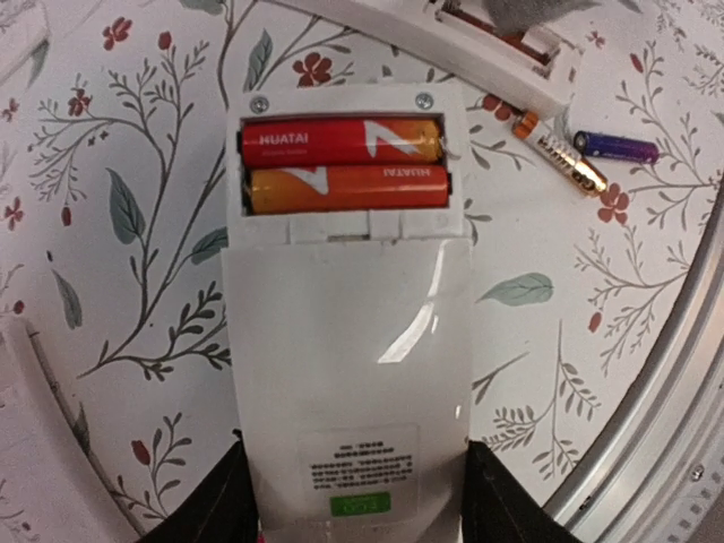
Determine whether point (155, 27) is located at a distance greater than 200 millimeters from the camera. Answer yes or no.
No.
How far is point (275, 398) from me, looking through this camera, in mm? Answer in a sentence.
The distance from the camera to point (275, 398) comes out to 79 millimeters.
From where this photo was taken, how far away is point (457, 282), in mm? Answer in a sentence.
Point (457, 282) appears at a camera distance of 81 millimeters.
How far into the scene is point (128, 335), counting from the camera, in mm? Answer in a sentence.
From the lens, point (128, 335) is about 127 millimeters away.
Please report the distance between the lens and point (161, 277). Answer in mm. Answer in a sentence.
The range from the camera to point (161, 277) is 128 millimeters.
How far is point (377, 322) from where the picture was taken, in mm? Answer in a sentence.
The scene depth at point (377, 322) is 79 millimeters.
Tell me the distance from the camera to point (371, 516). Answer in mm. Answer in a sentence.
By my estimate, point (371, 516) is 84 millimeters from the camera.
